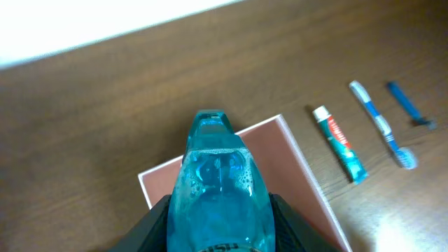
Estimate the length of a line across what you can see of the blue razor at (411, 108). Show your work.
Physical size ~ 12.7 cm
Edge pixels: (387, 84), (432, 129)
Size in pixels = sqrt((432 - 387)**2 + (129 - 84)**2) = 64 px
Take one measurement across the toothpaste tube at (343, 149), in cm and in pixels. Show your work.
Physical size ~ 14.5 cm
Edge pixels: (317, 108), (362, 180)
Size in pixels = sqrt((362 - 317)**2 + (180 - 108)**2) = 85 px
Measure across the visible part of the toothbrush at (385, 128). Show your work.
Physical size ~ 19.3 cm
Edge pixels: (354, 81), (412, 168)
Size in pixels = sqrt((412 - 354)**2 + (168 - 81)**2) = 105 px
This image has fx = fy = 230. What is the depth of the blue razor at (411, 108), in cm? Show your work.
Depth = focal length * physical size / size in pixels = 230 * 12.7 / 64 = 45.6 cm
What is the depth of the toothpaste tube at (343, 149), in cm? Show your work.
Depth = focal length * physical size / size in pixels = 230 * 14.5 / 85 = 39.2 cm
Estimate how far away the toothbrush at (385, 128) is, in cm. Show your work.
Depth = focal length * physical size / size in pixels = 230 * 19.3 / 105 = 42.3 cm
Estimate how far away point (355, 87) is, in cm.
44.6
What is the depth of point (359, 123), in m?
0.43
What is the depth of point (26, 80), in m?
0.35
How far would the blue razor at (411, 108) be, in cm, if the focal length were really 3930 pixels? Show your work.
Depth = focal length * physical size / size in pixels = 3930 * 12.7 / 64 = 779.9 cm
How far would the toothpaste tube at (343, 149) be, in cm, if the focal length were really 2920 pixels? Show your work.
Depth = focal length * physical size / size in pixels = 2920 * 14.5 / 85 = 498.1 cm
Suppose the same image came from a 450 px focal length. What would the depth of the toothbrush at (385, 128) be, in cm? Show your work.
Depth = focal length * physical size / size in pixels = 450 * 19.3 / 105 = 82.7 cm
